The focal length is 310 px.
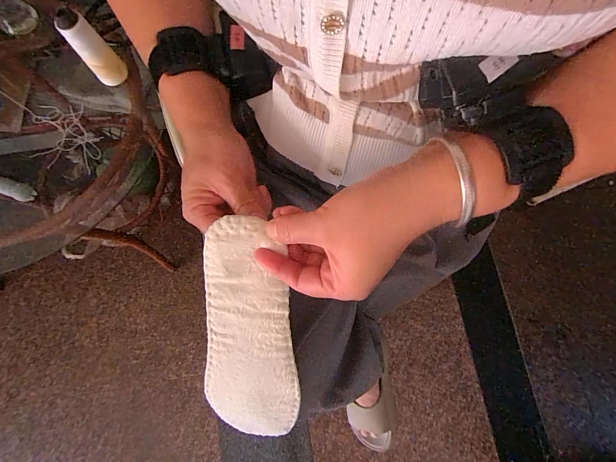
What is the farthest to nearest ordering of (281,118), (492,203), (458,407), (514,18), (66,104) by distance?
1. (458,407)
2. (66,104)
3. (281,118)
4. (492,203)
5. (514,18)

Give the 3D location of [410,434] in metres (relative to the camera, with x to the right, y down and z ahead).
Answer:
(0.274, 0.541, 0.821)

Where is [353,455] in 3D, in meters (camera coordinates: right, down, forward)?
(0.120, 0.592, 0.812)

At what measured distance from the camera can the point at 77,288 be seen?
0.931 m

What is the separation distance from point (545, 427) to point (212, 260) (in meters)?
1.056

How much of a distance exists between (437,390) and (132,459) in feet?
2.779

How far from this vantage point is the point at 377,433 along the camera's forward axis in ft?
2.117

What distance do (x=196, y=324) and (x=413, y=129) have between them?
0.855m

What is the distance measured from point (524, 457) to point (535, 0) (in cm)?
109.1

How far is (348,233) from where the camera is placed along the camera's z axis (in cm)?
17.9

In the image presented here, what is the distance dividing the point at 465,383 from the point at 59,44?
135.3 cm

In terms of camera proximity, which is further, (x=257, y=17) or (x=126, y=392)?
(x=126, y=392)

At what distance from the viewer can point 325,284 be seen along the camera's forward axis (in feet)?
0.678

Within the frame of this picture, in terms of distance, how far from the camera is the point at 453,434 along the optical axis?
820mm

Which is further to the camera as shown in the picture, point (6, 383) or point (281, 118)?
point (6, 383)

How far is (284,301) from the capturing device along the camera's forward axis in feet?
0.789

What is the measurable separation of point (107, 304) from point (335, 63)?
3.341 ft

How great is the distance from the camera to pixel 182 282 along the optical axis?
0.925 meters

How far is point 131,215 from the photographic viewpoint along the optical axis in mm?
727

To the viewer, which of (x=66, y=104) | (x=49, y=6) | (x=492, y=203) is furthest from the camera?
(x=66, y=104)

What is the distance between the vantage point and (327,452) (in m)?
0.819

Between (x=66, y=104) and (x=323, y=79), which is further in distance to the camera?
(x=66, y=104)

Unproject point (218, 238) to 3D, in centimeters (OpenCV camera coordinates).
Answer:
(-6.5, 0.5, 22.7)
